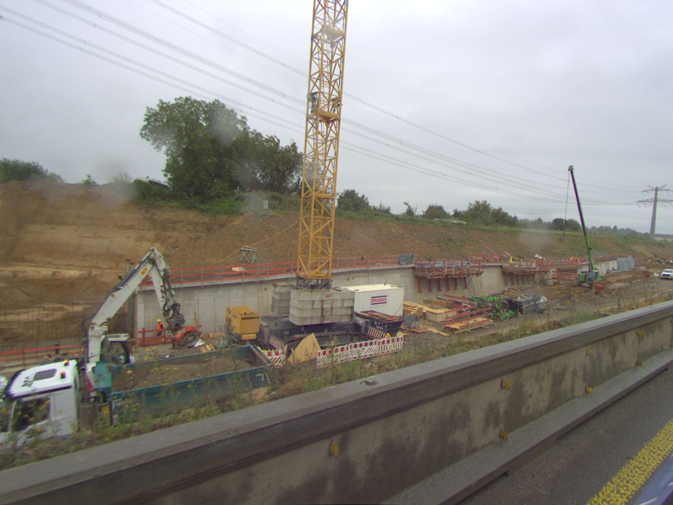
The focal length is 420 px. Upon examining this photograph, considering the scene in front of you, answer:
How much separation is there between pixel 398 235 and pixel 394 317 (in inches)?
1168

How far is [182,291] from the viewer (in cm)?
3304

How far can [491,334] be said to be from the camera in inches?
1231

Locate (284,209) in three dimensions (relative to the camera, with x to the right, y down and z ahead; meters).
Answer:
(-6.39, -5.09, 51.73)

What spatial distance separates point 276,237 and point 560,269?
5515 cm

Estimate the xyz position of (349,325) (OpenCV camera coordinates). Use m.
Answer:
(0.95, 4.82, 28.64)

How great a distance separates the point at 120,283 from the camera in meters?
18.4

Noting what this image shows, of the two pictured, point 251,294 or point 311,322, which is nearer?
point 311,322

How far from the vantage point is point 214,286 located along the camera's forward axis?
34.6m

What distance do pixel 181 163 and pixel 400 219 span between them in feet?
106

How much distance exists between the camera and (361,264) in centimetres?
4343

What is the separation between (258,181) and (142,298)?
44716 millimetres

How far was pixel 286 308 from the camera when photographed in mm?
27698

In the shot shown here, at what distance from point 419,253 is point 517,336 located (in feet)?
63.6

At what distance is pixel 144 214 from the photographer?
169 feet

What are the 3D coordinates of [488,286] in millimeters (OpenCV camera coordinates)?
(21515, 4596, 58275)

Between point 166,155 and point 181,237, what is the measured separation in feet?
40.0

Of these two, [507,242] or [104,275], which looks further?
[507,242]

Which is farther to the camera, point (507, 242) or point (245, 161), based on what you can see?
point (507, 242)

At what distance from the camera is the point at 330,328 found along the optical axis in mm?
27610

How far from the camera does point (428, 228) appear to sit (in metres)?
65.6

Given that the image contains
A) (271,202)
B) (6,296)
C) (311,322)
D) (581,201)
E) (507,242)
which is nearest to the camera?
(311,322)

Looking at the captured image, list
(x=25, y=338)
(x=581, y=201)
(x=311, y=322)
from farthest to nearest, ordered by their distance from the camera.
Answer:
1. (x=581, y=201)
2. (x=25, y=338)
3. (x=311, y=322)
